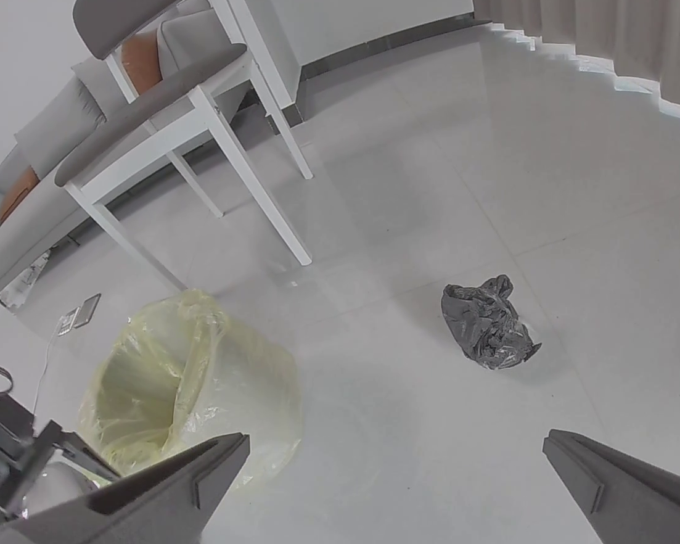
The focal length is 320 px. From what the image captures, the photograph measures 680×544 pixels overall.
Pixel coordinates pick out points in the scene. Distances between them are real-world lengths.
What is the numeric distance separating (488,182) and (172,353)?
27.55 inches

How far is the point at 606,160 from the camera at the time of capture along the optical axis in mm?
561

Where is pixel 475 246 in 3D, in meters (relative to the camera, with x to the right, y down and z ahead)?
(0.255, -0.050, 0.569)

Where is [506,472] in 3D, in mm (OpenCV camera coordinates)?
(205, 258, 327)

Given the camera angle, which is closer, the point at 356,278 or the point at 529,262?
the point at 529,262

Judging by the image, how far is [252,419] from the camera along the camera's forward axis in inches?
13.22

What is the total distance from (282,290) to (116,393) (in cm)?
39.4

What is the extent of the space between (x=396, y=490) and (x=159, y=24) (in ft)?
5.106

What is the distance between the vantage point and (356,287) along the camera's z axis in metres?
0.626

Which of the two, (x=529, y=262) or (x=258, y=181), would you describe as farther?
(x=258, y=181)

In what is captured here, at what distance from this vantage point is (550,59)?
99.3 centimetres

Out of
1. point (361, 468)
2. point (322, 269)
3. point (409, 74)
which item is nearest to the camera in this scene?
point (361, 468)

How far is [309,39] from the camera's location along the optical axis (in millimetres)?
1652

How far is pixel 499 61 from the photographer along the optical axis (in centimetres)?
111.3

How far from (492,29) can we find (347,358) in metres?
2.038

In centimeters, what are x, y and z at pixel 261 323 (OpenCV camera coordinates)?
(-16.9, 10.8, 67.3)

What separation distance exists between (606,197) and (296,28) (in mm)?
1855

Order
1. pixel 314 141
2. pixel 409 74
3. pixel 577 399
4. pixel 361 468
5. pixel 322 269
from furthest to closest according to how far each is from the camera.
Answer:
1. pixel 409 74
2. pixel 314 141
3. pixel 322 269
4. pixel 361 468
5. pixel 577 399

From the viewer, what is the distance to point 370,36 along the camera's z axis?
165.3cm

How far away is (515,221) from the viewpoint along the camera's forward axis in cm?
56.4

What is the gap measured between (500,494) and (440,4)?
224.1 cm

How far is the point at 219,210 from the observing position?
3.428 feet

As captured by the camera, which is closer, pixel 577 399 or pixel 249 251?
pixel 577 399
